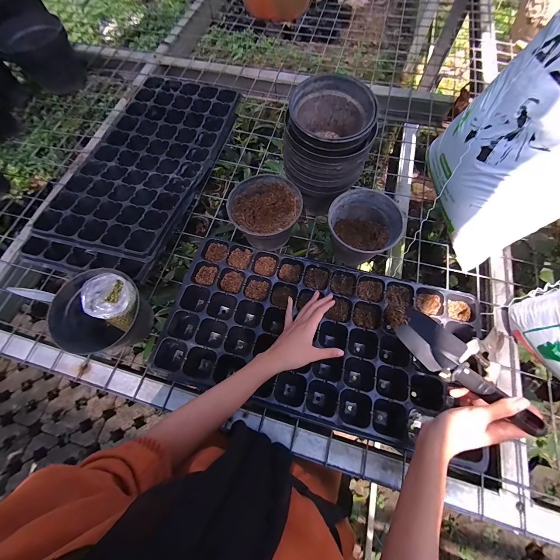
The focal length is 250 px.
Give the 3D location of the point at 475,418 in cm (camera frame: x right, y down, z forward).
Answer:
(22.8, 16.1, 29.7)

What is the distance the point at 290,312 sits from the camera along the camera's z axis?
17.85 inches

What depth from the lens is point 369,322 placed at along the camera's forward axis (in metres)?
0.463

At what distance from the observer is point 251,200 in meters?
0.486

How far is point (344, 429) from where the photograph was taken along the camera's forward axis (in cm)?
38.2

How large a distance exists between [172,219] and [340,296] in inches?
14.37

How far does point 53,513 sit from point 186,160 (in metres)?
0.602

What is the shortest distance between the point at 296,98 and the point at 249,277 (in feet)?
1.004

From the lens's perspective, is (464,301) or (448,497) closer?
(448,497)

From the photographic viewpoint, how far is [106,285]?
37.8 cm

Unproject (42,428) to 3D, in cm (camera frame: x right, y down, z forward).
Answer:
(-111.2, 69.5, 119.1)

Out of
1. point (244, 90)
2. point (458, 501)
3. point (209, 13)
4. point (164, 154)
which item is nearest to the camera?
point (458, 501)

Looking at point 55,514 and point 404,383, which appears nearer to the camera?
point 55,514

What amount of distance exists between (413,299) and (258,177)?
0.365m

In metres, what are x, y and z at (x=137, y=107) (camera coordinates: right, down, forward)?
(-0.373, -0.451, 0.666)

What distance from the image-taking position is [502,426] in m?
0.294

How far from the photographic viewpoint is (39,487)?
0.675 ft

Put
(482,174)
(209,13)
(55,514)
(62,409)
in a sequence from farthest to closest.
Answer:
(62,409) > (209,13) > (482,174) > (55,514)

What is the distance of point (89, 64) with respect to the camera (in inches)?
34.55

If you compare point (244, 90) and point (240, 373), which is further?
point (244, 90)

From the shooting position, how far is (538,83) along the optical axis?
350 mm

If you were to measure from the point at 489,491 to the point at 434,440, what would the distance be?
170mm

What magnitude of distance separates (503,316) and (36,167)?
280.8 centimetres
